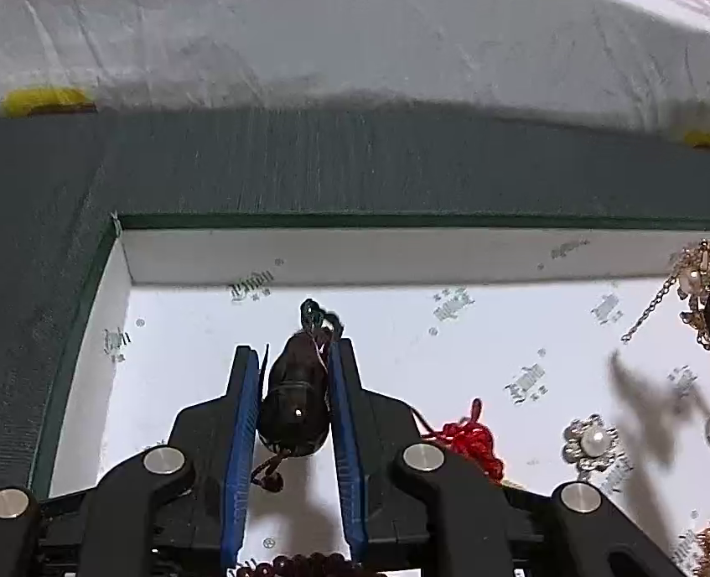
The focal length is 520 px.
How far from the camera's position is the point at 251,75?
1.058 ft

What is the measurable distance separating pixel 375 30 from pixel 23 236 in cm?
25.6

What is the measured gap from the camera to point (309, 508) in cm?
14.2

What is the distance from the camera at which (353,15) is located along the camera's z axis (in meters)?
0.31

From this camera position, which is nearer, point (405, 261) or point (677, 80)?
point (405, 261)

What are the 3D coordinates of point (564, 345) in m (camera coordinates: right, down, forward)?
(0.083, 0.024, 0.191)

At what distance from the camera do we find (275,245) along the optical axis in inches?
7.08

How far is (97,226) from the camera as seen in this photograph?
0.22 m

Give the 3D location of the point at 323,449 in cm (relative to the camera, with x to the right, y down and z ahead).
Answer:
(-0.9, 5.1, 15.5)

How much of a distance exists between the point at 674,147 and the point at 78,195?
0.43 meters

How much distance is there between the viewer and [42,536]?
6.0cm

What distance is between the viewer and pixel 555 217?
0.19 meters

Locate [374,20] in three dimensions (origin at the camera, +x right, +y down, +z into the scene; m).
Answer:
(0.017, -0.179, 0.313)

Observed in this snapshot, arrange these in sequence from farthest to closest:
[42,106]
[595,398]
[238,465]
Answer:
[42,106] → [595,398] → [238,465]

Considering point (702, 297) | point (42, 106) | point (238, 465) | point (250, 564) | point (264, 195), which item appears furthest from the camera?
point (42, 106)

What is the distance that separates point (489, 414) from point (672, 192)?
0.801 feet

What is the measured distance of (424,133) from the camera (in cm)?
31.3

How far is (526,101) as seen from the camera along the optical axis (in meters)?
0.35

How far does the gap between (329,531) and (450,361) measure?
74 mm

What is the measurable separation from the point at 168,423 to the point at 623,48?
1.320 ft

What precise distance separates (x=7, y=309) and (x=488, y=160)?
0.892 feet

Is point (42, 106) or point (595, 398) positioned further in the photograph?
point (42, 106)

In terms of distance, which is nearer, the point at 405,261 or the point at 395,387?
the point at 395,387
